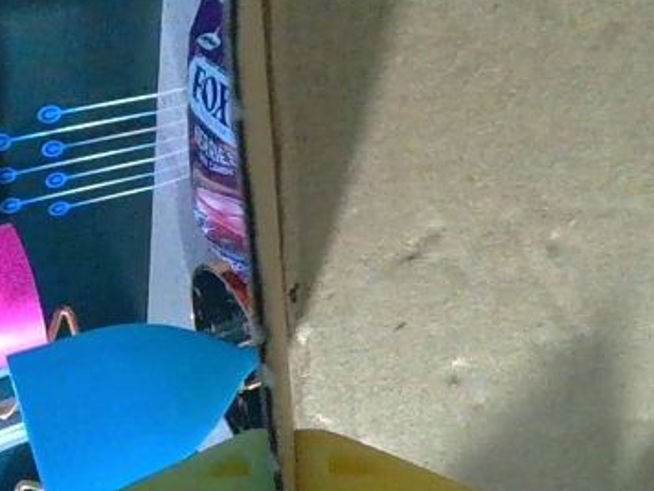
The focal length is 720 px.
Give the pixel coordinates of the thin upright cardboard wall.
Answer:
[575, 122]

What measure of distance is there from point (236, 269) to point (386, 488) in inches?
14.97

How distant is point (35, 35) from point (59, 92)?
5.5 centimetres

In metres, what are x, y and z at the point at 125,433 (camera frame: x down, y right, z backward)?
(0.082, -0.088, -0.315)

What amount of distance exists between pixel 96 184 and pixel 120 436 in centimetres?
34.1

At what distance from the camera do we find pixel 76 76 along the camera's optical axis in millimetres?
508

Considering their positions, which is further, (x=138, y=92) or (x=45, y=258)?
(x=45, y=258)

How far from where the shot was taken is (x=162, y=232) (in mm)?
661

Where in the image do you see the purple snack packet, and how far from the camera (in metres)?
(214,149), 0.391 metres

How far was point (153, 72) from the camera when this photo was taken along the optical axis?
54.1 centimetres

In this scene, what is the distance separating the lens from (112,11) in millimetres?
481

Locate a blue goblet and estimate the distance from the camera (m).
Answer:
(125, 398), 0.317 m

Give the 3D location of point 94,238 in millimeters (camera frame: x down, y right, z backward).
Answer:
(-7, -218, -662)

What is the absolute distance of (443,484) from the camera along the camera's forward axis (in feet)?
0.253

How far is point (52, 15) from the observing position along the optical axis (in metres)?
0.461

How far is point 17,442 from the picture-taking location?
0.799m

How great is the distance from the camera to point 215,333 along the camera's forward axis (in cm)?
53.0

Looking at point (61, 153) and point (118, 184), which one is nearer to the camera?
point (61, 153)

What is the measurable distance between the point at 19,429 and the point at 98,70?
47.1 cm
